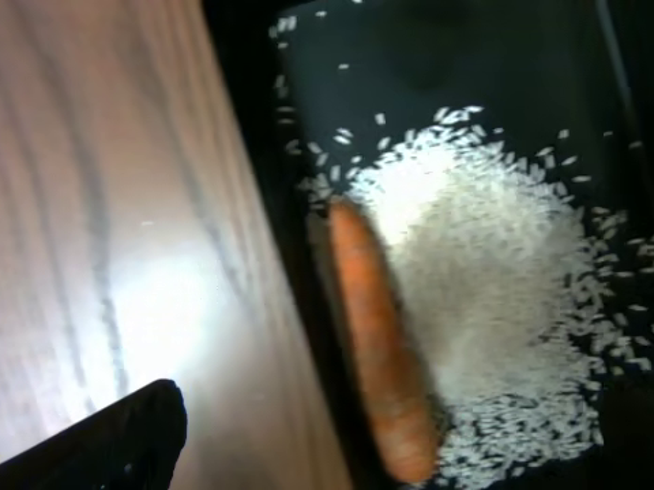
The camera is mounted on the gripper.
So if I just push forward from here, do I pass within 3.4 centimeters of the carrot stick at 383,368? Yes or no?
No.

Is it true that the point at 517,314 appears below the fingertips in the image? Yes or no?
No.

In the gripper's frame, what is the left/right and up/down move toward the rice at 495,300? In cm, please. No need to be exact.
5 centimeters to the right, 4 centimeters down.

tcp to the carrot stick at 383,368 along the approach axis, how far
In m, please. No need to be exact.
0.08 meters.

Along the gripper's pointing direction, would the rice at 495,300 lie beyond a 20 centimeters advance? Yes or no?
No.

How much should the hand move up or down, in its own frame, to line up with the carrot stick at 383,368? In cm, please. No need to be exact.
6 centimeters down.

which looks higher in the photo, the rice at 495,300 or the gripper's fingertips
The rice at 495,300.

